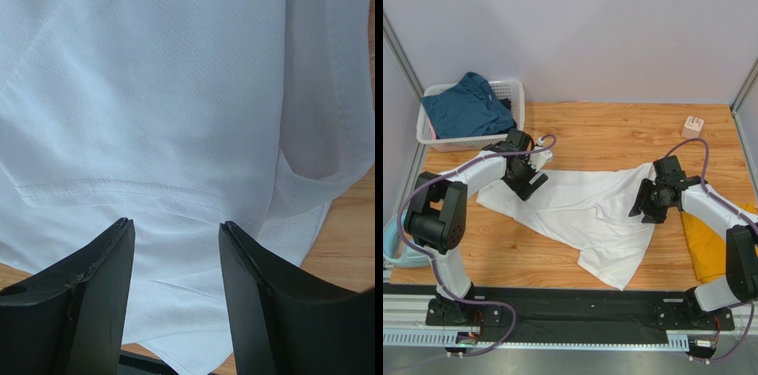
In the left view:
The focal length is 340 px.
Query: How far in front of the end effector tip, along its axis, is the hem at (125, 193)? Reply in plain English.
Result: Approximately 3.8 cm.
Query: Tell me the sideways distance I'd have to cover to line up with the hem at (125, 193). Reply in plain English.
Result: Should be 2.8 cm to the left.
